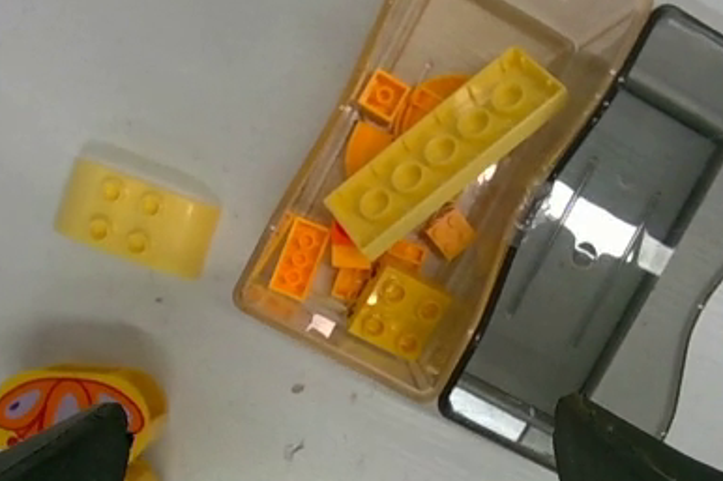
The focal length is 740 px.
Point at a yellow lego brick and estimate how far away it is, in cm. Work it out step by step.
Location: (514, 94)
Edges: (346, 232), (543, 71)
Size in pixels = sqrt((543 - 346)^2 + (232 - 71)^2) = 254 px
Real size: about 9.6 cm
Depth = focal length * real size / size in pixels = 740 * 9.6 / 254 = 28.0 cm
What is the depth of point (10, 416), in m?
0.29
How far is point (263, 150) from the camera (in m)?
0.31
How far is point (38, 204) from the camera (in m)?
0.31
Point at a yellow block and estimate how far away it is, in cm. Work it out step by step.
Location: (150, 221)
Edges: (68, 184), (211, 236)
Size in pixels = sqrt((211 - 68)^2 + (236 - 184)^2) = 152 px
Real size: about 5.9 cm
Depth = focal length * real size / size in pixels = 740 * 5.9 / 152 = 28.7 cm
